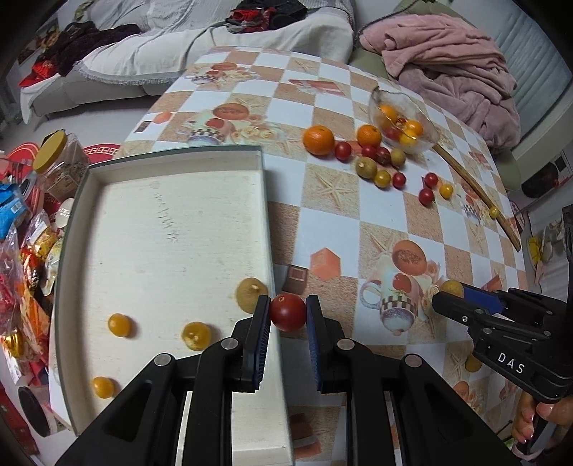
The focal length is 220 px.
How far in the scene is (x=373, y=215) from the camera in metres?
0.235

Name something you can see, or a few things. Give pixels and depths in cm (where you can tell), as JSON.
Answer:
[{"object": "red cherry tomato", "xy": [288, 312], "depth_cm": 10.7}, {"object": "long wooden stick", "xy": [479, 190]}, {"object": "yellow-green fruit", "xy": [250, 294], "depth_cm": 15.9}, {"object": "jar", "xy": [53, 161]}, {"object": "white tray", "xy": [172, 229], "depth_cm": 18.8}, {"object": "glass bowl", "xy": [403, 122]}]

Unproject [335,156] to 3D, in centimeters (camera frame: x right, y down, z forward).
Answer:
(5.9, -11.0, 25.8)

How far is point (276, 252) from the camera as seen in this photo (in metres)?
0.202

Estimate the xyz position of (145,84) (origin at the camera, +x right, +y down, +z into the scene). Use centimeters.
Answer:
(-70.0, -78.3, 69.2)

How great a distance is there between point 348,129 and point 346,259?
20.1cm

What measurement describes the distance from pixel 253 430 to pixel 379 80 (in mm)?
621

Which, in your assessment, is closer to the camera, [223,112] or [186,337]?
[186,337]

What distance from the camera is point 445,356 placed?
7.38 inches

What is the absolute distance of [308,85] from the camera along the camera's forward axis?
1.045 feet

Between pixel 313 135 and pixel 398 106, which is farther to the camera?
pixel 398 106

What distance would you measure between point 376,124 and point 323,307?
262mm

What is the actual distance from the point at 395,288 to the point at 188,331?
0.649 feet

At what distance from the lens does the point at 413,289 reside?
211 mm

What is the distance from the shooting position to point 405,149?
0.890ft

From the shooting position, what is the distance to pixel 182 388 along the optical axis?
2.32 inches

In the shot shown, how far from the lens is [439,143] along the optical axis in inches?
13.10

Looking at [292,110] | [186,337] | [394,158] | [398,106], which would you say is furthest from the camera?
[398,106]
